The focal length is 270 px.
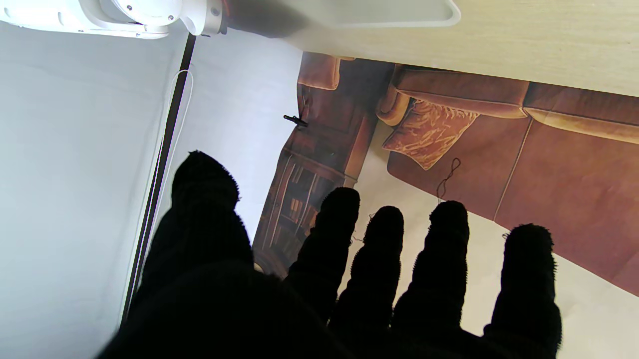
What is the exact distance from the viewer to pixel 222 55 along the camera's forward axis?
0.938 meters

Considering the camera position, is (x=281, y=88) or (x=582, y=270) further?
(x=281, y=88)

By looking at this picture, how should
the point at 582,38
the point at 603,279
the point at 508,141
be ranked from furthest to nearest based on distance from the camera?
the point at 508,141 → the point at 603,279 → the point at 582,38

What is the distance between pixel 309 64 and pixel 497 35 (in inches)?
29.89

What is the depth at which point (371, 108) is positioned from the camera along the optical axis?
0.905m

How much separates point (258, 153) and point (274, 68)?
0.336 metres

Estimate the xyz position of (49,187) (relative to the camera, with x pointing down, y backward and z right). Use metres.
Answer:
(0.018, -0.727, -0.751)

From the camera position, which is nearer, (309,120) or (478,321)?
(478,321)

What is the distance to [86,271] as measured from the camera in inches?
33.14

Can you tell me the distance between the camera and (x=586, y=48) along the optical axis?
1.141 ft

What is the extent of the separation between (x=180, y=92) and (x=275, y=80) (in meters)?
0.350

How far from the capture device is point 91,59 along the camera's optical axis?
71.1 centimetres

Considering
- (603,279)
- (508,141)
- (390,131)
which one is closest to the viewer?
(603,279)

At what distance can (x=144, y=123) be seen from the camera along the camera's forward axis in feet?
2.734

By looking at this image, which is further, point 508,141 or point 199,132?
point 199,132

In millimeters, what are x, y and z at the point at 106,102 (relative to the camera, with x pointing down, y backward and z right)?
(-218, -757, -619)

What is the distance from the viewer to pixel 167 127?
0.875m

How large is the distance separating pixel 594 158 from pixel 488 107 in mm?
252

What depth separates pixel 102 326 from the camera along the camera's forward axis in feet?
3.028

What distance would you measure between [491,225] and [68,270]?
1213 mm

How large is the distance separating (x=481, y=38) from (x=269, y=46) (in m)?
0.794

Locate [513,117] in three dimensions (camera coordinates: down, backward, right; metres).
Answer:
(-0.156, -0.676, 0.465)

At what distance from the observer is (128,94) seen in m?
0.787
